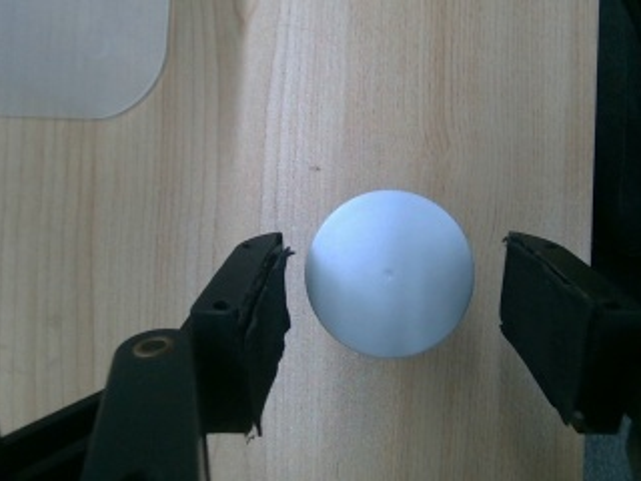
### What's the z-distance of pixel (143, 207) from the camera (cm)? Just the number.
16.9

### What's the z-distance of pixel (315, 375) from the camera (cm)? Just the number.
16.0

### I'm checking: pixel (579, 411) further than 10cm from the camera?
no

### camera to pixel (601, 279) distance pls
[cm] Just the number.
7.5

